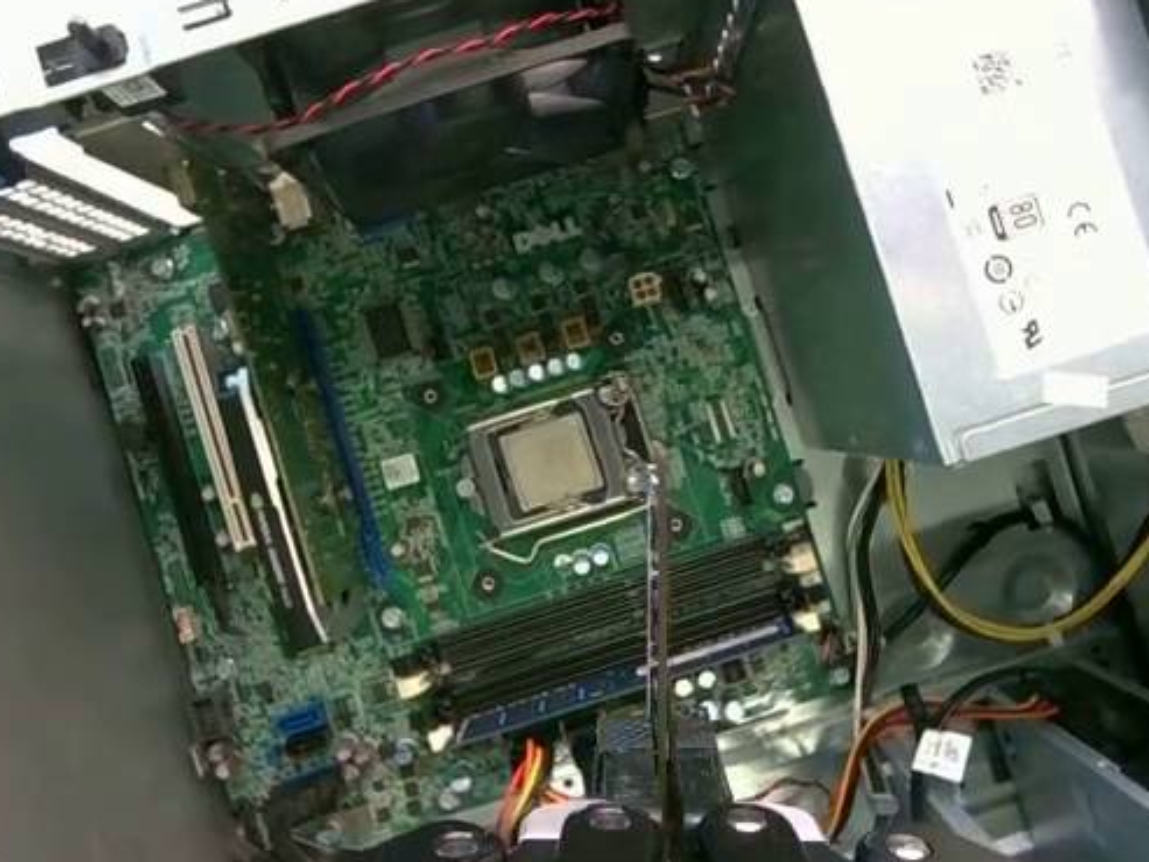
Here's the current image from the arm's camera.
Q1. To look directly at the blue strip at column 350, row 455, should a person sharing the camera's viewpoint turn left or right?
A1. left

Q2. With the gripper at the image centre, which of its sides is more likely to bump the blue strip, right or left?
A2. left

